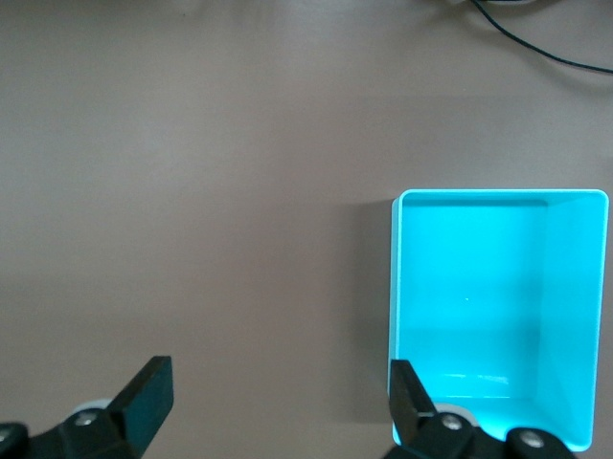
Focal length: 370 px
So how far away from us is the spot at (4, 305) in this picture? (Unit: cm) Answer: 57.1 cm
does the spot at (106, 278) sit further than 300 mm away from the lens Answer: Yes
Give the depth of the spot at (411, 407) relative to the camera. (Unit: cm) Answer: 11.7 cm
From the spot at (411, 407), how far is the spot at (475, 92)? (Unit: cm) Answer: 51.1 cm
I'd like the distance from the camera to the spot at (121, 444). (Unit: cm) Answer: 9.4 cm
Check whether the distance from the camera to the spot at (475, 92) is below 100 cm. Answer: Yes
